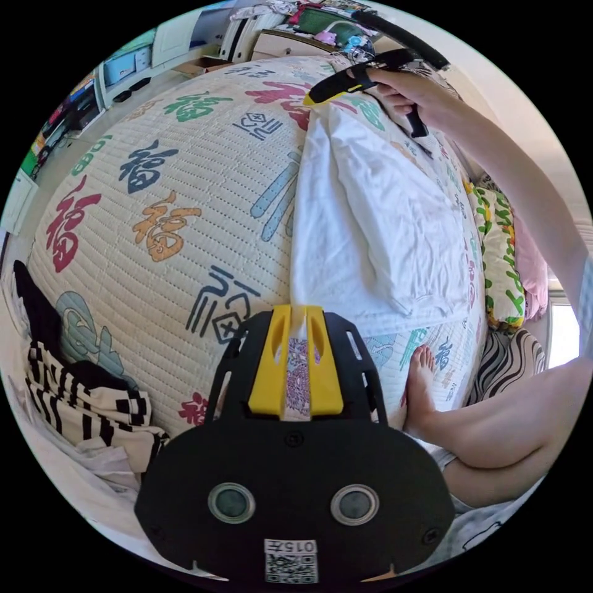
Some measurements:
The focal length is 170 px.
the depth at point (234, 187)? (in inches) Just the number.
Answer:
5.8
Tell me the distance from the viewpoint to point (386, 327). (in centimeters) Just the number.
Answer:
22.7
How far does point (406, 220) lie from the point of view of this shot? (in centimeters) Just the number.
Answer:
25.2
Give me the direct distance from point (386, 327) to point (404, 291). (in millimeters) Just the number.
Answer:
69
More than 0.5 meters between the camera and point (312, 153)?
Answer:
no
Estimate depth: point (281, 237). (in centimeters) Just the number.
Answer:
16.7
